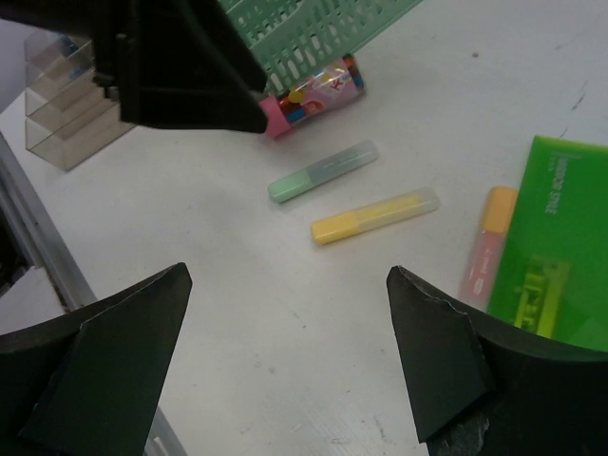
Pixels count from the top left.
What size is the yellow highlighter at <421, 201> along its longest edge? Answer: 0.117 meters
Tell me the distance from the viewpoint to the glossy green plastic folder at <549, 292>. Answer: 0.274 meters
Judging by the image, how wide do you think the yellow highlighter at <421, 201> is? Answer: 0.022 meters
